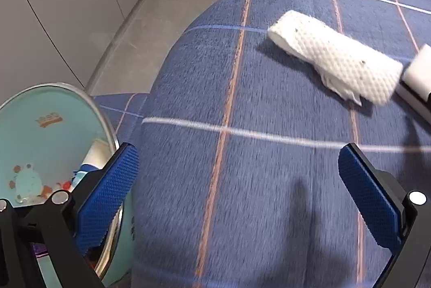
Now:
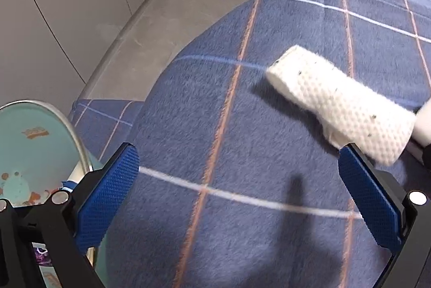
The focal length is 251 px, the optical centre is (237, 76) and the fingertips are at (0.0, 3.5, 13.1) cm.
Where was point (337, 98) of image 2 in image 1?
[330, 48]
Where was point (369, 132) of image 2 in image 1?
[360, 75]
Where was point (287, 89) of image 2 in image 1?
[286, 44]
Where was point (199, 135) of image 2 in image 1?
[215, 86]
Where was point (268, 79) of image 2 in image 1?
[270, 37]
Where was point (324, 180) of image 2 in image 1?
[328, 118]
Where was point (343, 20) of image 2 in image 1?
out of view
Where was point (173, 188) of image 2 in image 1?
[196, 132]
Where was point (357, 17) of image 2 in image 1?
out of view
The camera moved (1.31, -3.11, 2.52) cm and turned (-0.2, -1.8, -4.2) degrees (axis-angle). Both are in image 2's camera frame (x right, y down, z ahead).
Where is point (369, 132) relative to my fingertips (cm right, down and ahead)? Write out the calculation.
Match in image 1: (360, 75)
Lens distortion: too large to triangulate
Estimated depth ≈ 13.4 cm
Right of the camera ≈ 7.9 cm
Down from the camera ≈ 3.4 cm
Offset = (right, down, depth) - fingertips = (7.9, 3.4, 13.4) - (0.0, 3.5, 13.1) = (7.9, -0.1, 0.3) cm
Is that point where the fingertips would close? no
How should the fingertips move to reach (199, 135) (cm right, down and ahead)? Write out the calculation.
Match in image 1: (215, 86)
Lens distortion: small
Corrected for the turn = (215, 86) rotated by (0.2, 1.8, 4.2) degrees = (222, 84)
Disparity in y = 84 - 135 = -51 px
Pixels from centre = 84 - 76 = 8 px
Depth = (focal length × move down - pixels from centre × move ahead) / disparity = (251 × (-3.11) - 8 × 2.52) / (-51) = (-780.61 - 20.16) / (-51) = -800.77 / (-51) = 15.7 cm
Right of the camera ≈ -2.5 cm
Down from the camera ≈ 3.8 cm
Offset = (right, down, depth) - fingertips = (-2.5, 3.8, 15.7) - (0.0, 3.5, 13.1) = (-2.5, 0.3, 2.6) cm
Is that point where the fingertips would close? no
